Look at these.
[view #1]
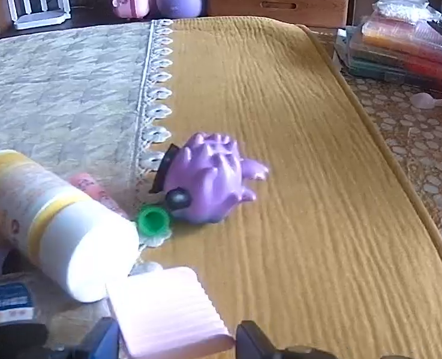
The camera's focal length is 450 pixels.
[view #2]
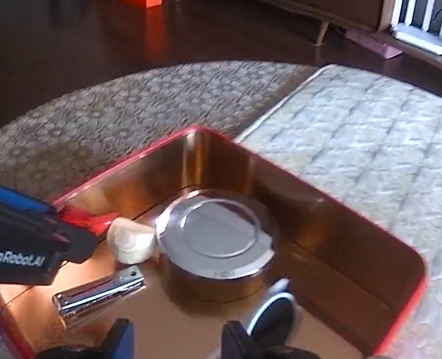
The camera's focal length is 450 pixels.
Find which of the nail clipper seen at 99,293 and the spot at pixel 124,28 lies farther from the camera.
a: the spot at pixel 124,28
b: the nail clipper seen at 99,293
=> a: the spot at pixel 124,28
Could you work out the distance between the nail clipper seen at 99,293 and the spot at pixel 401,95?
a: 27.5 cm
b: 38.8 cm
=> b: 38.8 cm
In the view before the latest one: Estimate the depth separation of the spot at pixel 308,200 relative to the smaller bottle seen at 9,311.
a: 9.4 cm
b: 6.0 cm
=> a: 9.4 cm
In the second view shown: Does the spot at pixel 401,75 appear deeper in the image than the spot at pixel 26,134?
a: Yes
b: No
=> a: Yes
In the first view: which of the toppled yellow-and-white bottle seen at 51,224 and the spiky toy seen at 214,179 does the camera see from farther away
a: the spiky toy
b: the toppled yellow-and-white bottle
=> a: the spiky toy
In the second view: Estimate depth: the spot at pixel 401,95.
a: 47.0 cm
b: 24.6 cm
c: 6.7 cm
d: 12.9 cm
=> a: 47.0 cm
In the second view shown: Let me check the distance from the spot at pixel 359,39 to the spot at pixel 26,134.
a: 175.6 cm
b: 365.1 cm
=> a: 175.6 cm
